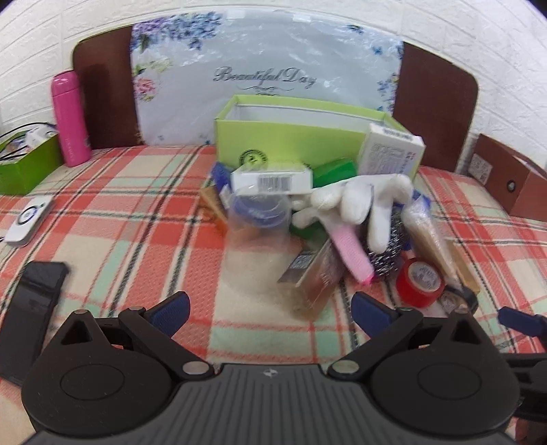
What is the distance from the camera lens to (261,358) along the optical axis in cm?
17.0

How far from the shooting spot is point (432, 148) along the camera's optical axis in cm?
43.9

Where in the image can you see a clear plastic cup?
[256, 233]

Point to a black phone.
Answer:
(31, 308)

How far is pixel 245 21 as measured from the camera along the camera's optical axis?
306mm

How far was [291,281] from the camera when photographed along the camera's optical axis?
181 mm

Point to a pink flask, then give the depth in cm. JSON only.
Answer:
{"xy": [70, 116], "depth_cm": 33.5}

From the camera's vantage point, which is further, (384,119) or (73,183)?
(384,119)

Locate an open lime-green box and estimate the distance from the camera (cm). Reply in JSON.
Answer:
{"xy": [291, 137], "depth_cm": 28.9}

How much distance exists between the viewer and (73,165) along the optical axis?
0.384 metres

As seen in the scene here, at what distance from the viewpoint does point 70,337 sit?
6.5 centimetres

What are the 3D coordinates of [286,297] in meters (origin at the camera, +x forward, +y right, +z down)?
(0.196, 0.013, 0.052)

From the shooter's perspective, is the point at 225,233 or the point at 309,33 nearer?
the point at 225,233

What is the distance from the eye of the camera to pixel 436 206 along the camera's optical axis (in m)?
0.342

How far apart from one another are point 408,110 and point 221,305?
1.529ft

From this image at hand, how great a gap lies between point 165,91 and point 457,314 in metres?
0.490

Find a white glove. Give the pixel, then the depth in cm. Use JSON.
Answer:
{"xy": [362, 202], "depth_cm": 19.1}

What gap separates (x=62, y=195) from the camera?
0.298 meters

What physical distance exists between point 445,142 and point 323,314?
478 mm

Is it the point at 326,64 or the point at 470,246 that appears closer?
the point at 470,246

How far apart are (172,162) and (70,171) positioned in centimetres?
21.8

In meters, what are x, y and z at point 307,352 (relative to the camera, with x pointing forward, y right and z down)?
(0.175, 0.029, 0.090)

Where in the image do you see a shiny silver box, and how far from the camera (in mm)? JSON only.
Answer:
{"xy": [311, 277], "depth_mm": 185}
